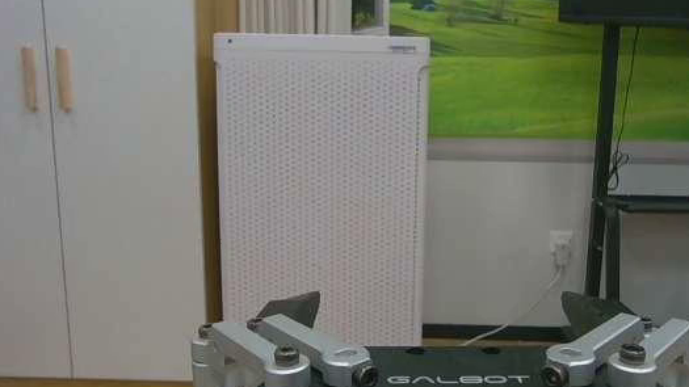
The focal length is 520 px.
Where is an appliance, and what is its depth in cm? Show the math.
Location: (322, 188)
Edges: (220, 186), (424, 191)
Apparent span = √((424 - 220)² + (191 - 186)²) = 204 px
Physical span ≈ 54.8 cm
Distance from the camera = focal length × physical span / apparent span = 520 × 54.8 / 204 = 139.7 cm
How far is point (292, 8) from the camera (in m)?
1.664
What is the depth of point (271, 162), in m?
1.376
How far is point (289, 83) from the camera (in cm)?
134.2
